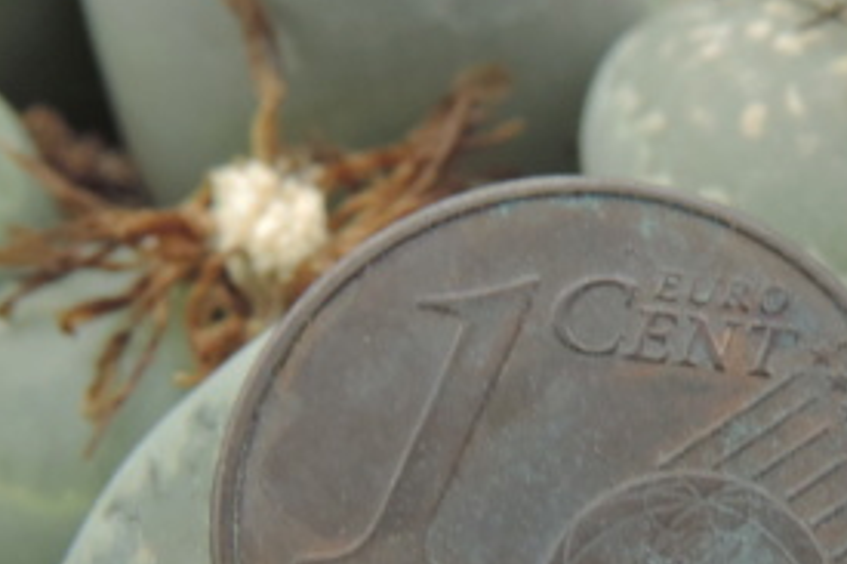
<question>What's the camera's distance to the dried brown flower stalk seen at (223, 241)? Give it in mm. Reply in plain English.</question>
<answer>65 millimeters from the camera.</answer>
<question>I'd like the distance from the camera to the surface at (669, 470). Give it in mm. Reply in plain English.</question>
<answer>Somewhere near 51 millimeters.</answer>
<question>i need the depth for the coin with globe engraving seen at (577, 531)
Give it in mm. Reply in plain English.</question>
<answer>51 millimeters, roughly.</answer>
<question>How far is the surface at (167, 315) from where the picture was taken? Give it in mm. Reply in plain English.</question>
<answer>Roughly 66 millimeters.</answer>
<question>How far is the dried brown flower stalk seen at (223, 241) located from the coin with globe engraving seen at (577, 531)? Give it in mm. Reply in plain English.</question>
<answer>~19 millimeters</answer>
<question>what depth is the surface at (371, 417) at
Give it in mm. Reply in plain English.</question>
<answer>Looks like 51 millimeters.</answer>
